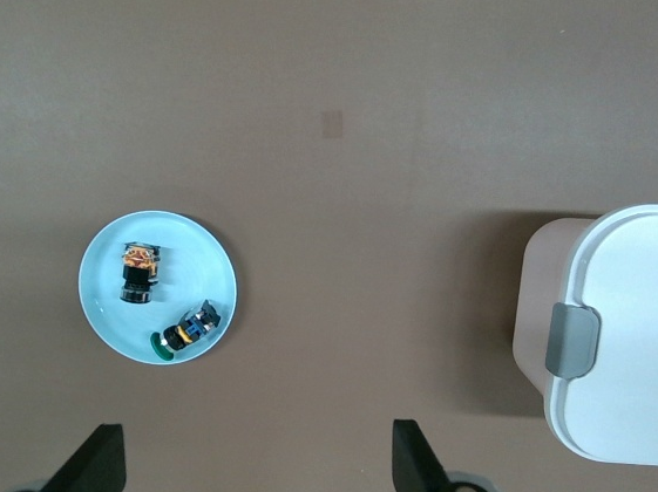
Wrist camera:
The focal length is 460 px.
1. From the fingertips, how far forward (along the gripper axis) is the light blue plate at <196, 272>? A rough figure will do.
About 38 centimetres.
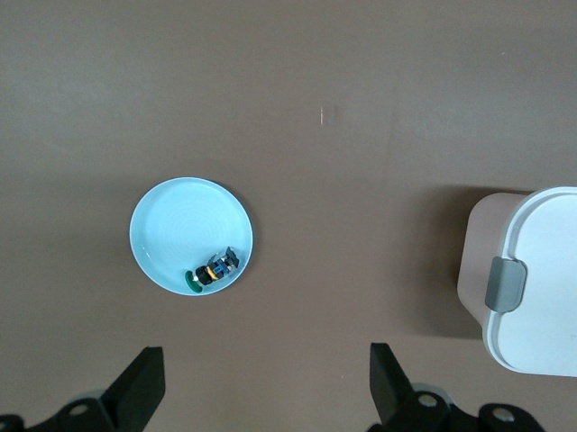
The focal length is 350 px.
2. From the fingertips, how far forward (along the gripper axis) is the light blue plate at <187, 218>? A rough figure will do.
About 38 centimetres.
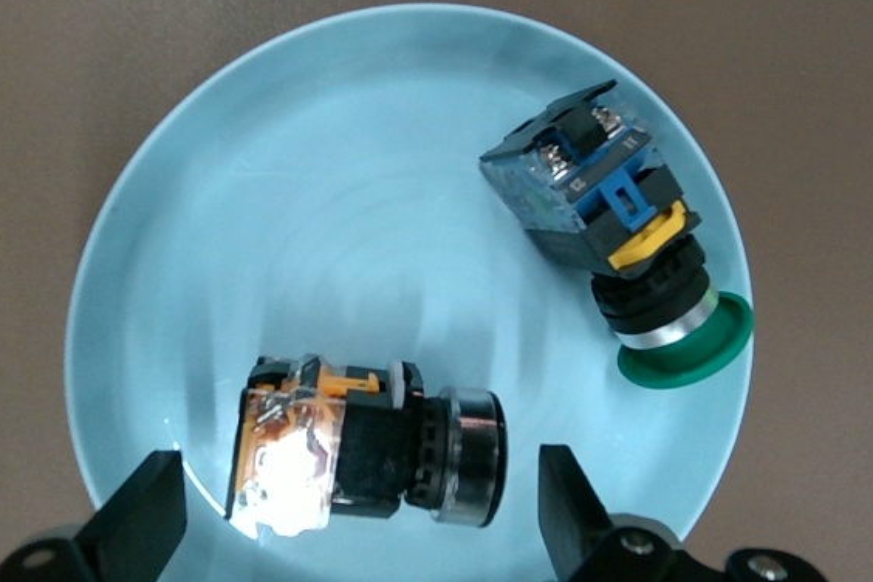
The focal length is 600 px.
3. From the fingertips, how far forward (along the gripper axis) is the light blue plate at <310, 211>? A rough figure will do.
About 1 centimetre.
